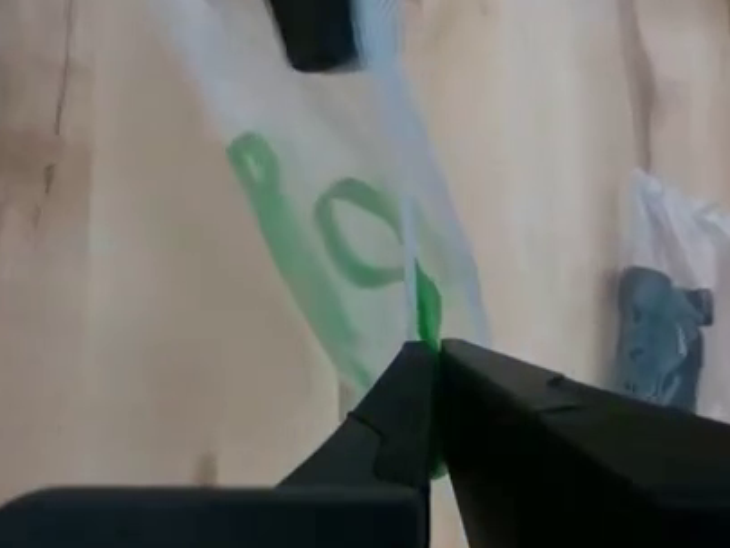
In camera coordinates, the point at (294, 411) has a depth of 9 inches.
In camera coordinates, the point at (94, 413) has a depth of 8 inches.
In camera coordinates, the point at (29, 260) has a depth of 8 inches.
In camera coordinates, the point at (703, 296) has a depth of 11 inches.
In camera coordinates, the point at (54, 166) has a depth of 8 inches.
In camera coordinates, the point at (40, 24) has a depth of 8 inches.
